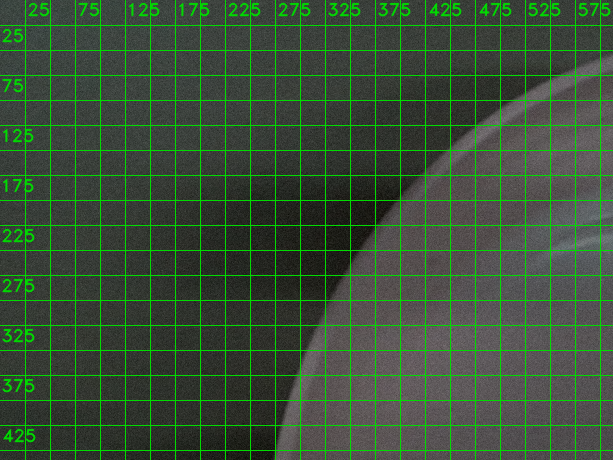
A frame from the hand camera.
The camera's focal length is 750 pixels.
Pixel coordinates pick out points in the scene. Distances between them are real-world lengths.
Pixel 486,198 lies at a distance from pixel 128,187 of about 0.093 m.
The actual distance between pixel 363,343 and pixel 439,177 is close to 0.043 m.
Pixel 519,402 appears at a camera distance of 0.194 m.
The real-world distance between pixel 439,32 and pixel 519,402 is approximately 0.100 m.
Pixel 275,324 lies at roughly 0.202 m from the camera.
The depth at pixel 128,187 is 0.198 m.
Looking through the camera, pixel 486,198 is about 0.181 m away.
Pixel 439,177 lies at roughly 0.174 m from the camera.
